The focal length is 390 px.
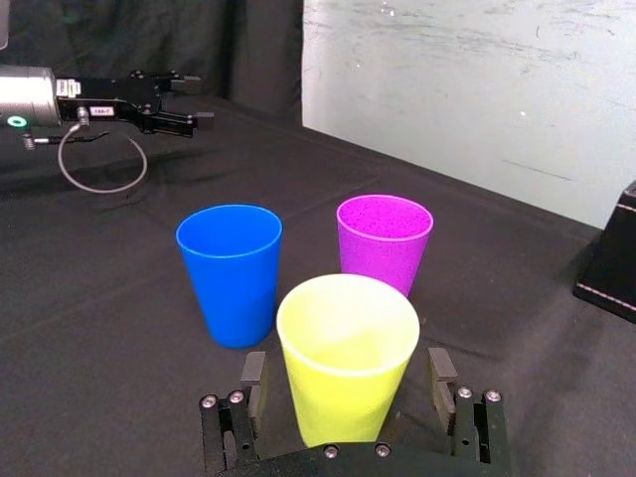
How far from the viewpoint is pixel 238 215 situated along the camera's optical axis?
0.267 metres

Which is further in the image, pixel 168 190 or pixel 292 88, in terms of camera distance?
pixel 292 88

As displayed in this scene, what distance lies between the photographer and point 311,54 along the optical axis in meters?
1.012

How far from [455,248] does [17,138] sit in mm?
667

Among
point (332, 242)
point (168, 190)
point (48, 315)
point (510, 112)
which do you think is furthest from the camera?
point (510, 112)

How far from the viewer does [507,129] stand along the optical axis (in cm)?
70.7

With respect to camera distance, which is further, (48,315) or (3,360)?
(48,315)

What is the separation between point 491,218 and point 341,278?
299 mm

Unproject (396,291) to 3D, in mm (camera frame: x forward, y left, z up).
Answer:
(193, -36, -23)

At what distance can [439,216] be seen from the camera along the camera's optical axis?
0.435 meters

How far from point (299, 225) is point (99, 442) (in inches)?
10.13

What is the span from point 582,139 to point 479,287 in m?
0.458

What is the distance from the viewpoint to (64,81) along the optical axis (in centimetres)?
39.2

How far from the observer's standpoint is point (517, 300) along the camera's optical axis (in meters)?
0.317

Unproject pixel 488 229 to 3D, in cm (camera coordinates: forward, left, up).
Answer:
(41.4, -17.7, 1.7)

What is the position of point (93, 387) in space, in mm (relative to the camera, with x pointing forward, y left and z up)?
(234, 138, -86)

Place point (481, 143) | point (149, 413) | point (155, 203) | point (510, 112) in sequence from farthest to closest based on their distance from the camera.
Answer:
point (481, 143) > point (510, 112) > point (155, 203) > point (149, 413)

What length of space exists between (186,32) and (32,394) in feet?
2.616

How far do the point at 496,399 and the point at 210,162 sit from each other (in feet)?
1.620

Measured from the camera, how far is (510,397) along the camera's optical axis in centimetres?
23.9

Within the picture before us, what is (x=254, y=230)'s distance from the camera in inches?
10.66

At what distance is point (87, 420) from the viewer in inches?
8.50

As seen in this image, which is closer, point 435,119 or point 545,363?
point 545,363
